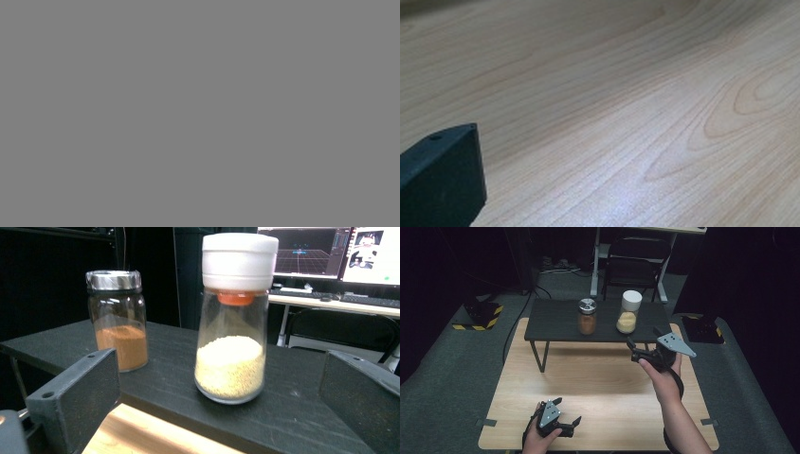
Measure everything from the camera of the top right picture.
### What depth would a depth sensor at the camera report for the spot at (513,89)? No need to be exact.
185 millimetres.

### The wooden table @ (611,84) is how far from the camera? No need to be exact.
190 millimetres.

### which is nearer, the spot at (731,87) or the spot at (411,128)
The spot at (411,128).

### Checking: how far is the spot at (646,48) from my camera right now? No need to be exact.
225 millimetres.

